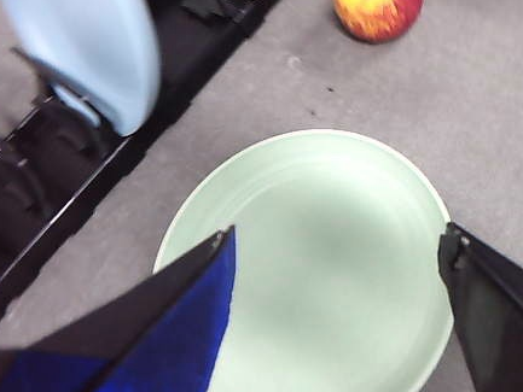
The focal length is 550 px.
Input: Which direction along each gripper axis, and how far, to get the fingertips on the green plate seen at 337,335?
A: left: 0.1 centimeters, up: 16.4 centimeters, forward: 15.7 centimeters
B: left: 0.1 centimeters, down: 16.4 centimeters, forward: 15.7 centimeters
Output: B
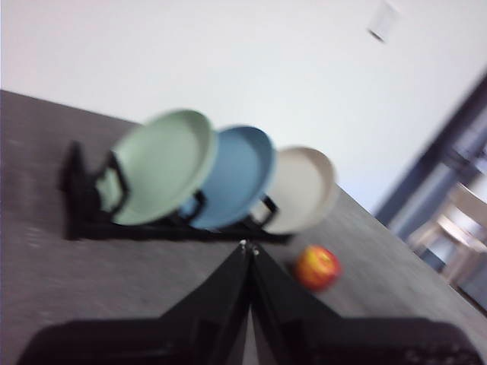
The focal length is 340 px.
Input: Which direction along each gripper axis, and how far, to get the fingertips on the apple?
A: right: 10.8 centimeters, down: 24.9 centimeters, forward: 35.4 centimeters
B: right: 10.8 centimeters, up: 24.9 centimeters, forward: 35.4 centimeters
C: left: 10.8 centimeters, up: 24.9 centimeters, forward: 35.4 centimeters
D: left: 10.8 centimeters, down: 24.9 centimeters, forward: 35.4 centimeters
Output: A
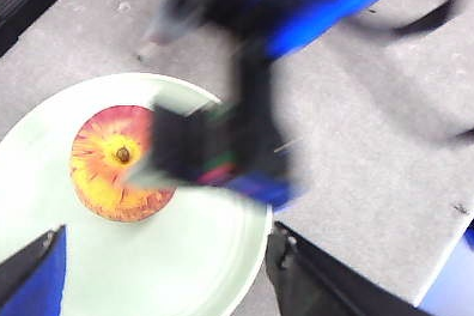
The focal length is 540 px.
Input: Which direction along each gripper axis, and how far, to get the fingertips on the plate seen at 155,281?
A: left: 0.8 centimeters, down: 13.7 centimeters, forward: 17.4 centimeters
B: left: 0.8 centimeters, up: 13.7 centimeters, forward: 17.4 centimeters
Output: A
